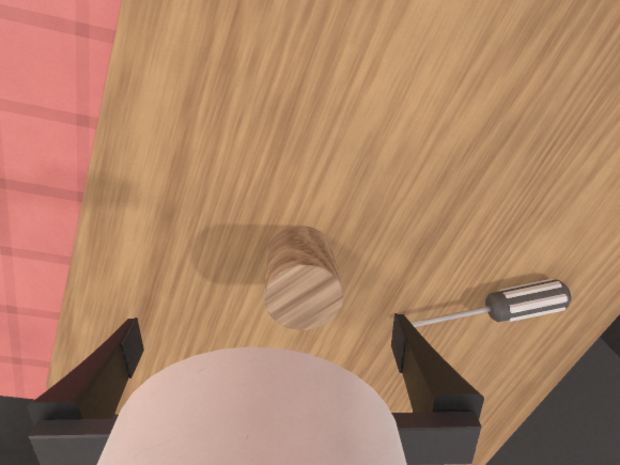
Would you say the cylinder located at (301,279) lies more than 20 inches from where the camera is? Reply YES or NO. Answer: NO
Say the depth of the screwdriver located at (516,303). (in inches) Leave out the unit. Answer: 11.7
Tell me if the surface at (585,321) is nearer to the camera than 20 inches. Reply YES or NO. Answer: YES
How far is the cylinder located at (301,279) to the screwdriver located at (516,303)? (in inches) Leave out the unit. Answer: 6.2
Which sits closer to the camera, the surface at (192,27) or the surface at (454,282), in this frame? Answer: surface at (192,27)
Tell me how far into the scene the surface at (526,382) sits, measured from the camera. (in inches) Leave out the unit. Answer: 14.2
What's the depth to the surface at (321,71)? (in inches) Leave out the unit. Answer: 9.4
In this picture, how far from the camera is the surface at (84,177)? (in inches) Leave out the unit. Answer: 10.1
